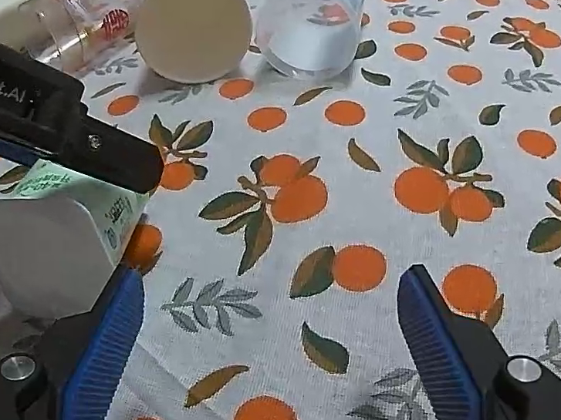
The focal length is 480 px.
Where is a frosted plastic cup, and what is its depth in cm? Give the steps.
Location: (309, 23)
Edges: (262, 7), (360, 21)
Size in the image = √((360 − 262)² + (21 − 7)²) = 99 px
Actual size ≈ 5.5 cm
Depth = focal length × actual size / size in the image = 480 × 5.5 / 99 = 26.7 cm
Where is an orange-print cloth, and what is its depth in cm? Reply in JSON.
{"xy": [553, 155], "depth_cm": 20.2}
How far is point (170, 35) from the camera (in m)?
0.275
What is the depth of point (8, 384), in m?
0.067
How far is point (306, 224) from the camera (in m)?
0.197
